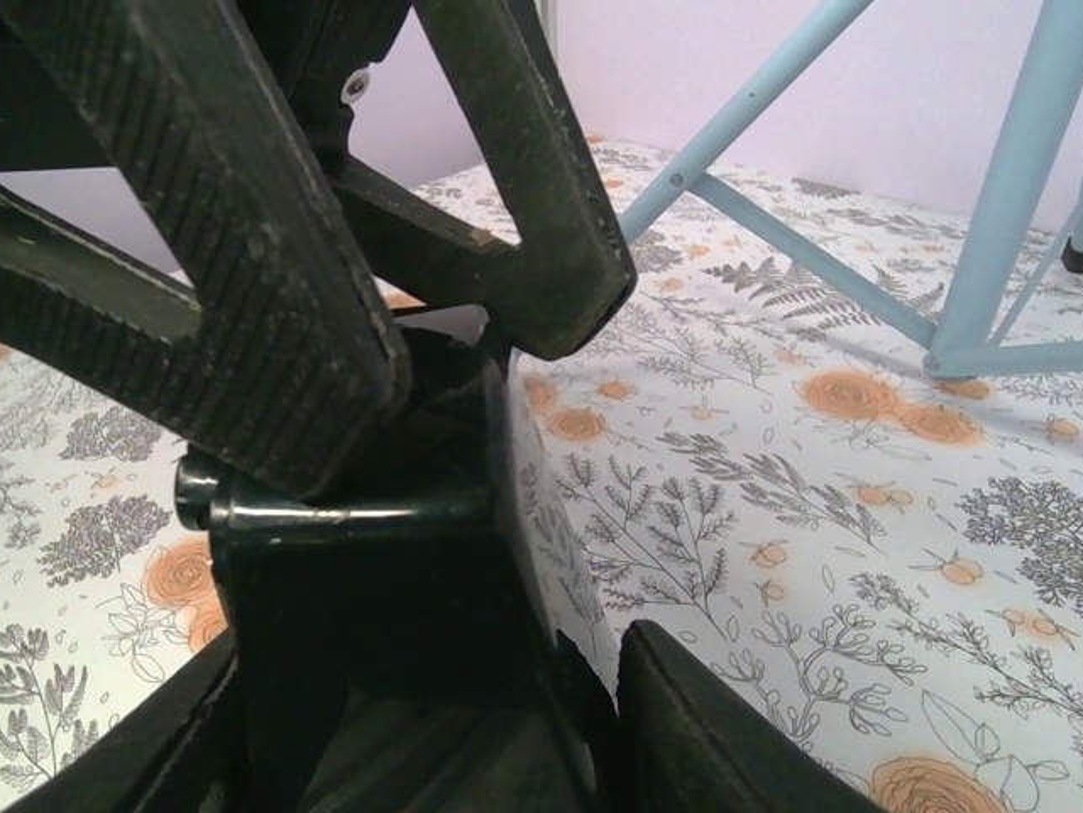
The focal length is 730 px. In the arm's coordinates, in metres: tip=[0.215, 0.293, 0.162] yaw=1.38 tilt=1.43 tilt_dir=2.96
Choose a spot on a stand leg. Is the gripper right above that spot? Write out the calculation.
Stand leg: at (982, 292)
Spot straight below the gripper: (449, 671)
Offset right in the picture ≈ 0.209 m
Offset up in the picture ≈ 0.211 m
Picture right, in the arm's axes = (cos(yaw), sin(yaw)) = (cos(1.38), sin(1.38)) = (0.190, 0.982)
Picture up, in the arm's axes = (-sin(yaw), cos(yaw)) = (-0.982, 0.190)
Move = offset right × picture right + offset up × picture up = 0.209 × (0.190, 0.982) + 0.211 × (-0.982, 0.190) = (-0.167, 0.245) m
Target = tip + move = (0.215, 0.293) + (-0.167, 0.245) = (0.048, 0.538) m
Length of the move = √((-0.167)² + 0.245²) = 0.297 m
Lined up (within 0.02 m)? 0.297 ≥ 0.02, so no
